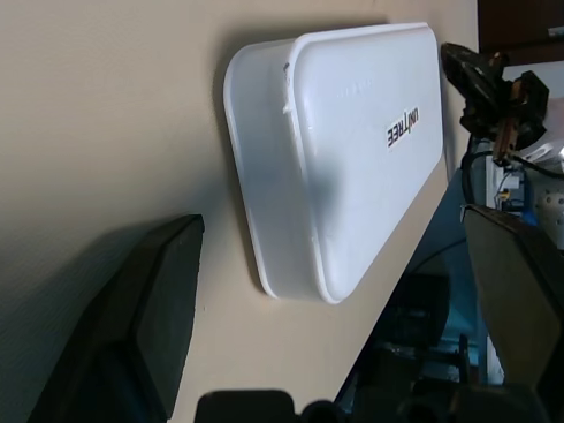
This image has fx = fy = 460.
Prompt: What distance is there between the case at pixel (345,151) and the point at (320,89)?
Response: 2.6 cm

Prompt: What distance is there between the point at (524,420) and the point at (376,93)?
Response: 14.6 cm

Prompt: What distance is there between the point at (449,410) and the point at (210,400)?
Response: 3.4 cm

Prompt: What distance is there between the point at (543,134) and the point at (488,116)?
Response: 5.6 cm

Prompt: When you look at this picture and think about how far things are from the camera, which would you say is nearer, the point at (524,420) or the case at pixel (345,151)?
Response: the point at (524,420)

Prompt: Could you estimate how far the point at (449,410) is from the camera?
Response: 6.2 cm

